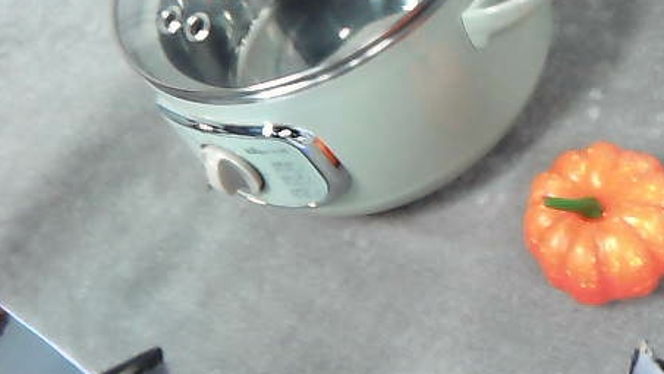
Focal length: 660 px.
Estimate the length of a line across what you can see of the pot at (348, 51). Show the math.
True span ≈ 24.8 cm
Opposite edges: (125, 51), (547, 51)
Apparent span = 547 - 125 = 422 px
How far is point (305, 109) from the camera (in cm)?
32.4
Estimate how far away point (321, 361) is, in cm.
39.4
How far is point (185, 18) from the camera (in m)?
0.433
